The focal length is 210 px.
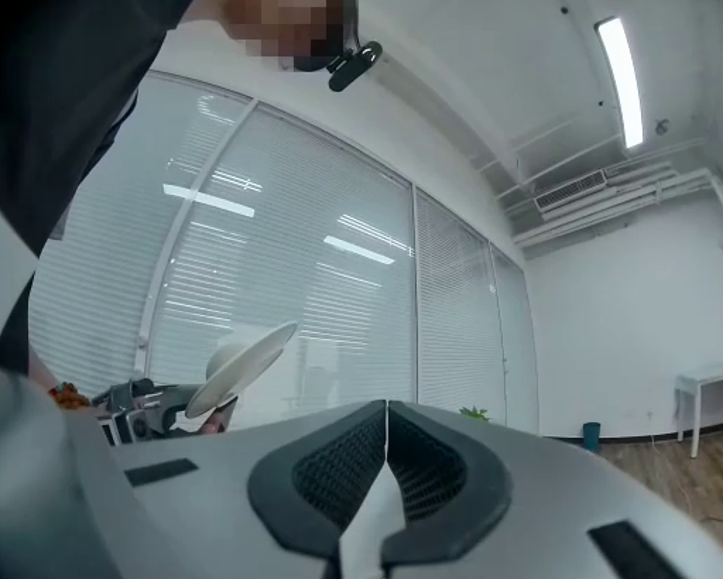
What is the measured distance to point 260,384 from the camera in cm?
65.0

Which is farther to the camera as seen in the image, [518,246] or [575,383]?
[518,246]

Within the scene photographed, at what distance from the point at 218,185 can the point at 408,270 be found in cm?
97.9

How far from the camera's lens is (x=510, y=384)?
1.53m

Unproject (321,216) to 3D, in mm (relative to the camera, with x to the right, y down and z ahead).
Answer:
(-186, -329, 954)

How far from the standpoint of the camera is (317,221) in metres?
0.94

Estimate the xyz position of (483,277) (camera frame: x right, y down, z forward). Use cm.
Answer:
(105.8, -11.4, 167.4)

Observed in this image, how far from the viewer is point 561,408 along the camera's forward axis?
1724 millimetres

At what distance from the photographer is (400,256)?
116.0 centimetres

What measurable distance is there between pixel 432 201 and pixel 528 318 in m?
1.98

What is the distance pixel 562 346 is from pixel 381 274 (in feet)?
8.76

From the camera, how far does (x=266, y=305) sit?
0.73 meters

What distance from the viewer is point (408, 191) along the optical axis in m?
1.37

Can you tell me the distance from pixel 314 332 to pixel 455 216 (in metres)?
1.51

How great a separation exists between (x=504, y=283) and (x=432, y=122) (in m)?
1.90

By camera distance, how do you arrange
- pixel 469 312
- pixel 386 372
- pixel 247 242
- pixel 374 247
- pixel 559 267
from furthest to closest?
pixel 559 267 → pixel 469 312 → pixel 374 247 → pixel 386 372 → pixel 247 242

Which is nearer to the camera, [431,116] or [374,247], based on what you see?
[374,247]

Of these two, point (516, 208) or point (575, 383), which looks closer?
point (575, 383)

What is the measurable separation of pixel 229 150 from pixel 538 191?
3302 millimetres

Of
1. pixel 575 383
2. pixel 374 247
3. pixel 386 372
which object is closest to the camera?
pixel 386 372

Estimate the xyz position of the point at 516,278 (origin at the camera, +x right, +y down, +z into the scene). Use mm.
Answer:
(1873, -149, 2201)

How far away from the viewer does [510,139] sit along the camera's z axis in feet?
5.73

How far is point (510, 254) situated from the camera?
7.282ft
